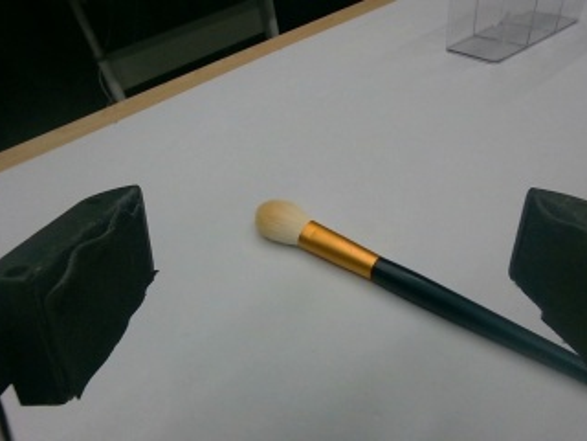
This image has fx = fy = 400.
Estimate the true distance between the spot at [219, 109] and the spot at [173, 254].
Around 185 millimeters.
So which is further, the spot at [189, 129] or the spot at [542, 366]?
The spot at [189, 129] sits farther back.
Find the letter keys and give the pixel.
This photo doesn't show any letter keys.
